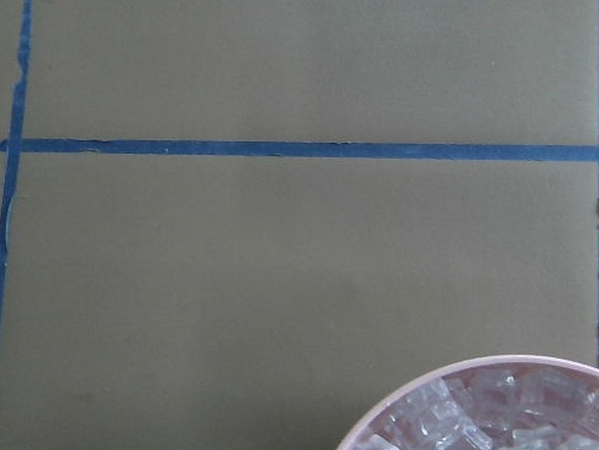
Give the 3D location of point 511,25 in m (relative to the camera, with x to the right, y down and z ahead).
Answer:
(0.141, -0.133, 0.365)

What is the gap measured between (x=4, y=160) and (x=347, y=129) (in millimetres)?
248

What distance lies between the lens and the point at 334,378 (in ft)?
1.198

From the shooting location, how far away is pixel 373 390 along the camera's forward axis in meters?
0.361

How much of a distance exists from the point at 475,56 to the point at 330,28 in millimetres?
100

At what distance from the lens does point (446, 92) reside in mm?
368

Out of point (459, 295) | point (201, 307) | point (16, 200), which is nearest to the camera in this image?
point (459, 295)

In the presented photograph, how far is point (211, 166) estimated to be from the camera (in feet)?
1.278

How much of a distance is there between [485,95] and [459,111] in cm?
2.0

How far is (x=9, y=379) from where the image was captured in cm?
40.0

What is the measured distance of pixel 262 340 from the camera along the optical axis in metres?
0.375

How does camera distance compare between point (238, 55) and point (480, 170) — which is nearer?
point (480, 170)

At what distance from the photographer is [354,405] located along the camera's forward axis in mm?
362

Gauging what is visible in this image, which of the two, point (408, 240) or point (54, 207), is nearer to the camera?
point (408, 240)

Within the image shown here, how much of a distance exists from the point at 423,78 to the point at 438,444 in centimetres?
22.6

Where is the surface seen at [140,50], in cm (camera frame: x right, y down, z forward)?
(-11.3, -12.4, 40.4)

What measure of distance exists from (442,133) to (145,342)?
0.243m

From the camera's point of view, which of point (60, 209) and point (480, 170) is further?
point (60, 209)

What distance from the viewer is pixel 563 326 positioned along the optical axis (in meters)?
0.345

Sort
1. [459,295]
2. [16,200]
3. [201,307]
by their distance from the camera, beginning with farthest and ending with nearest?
[16,200]
[201,307]
[459,295]

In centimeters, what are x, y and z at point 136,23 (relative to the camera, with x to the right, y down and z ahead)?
(-11.6, -14.4, 40.6)

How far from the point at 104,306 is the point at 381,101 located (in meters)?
0.235

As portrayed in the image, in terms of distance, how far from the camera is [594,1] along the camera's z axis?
357mm
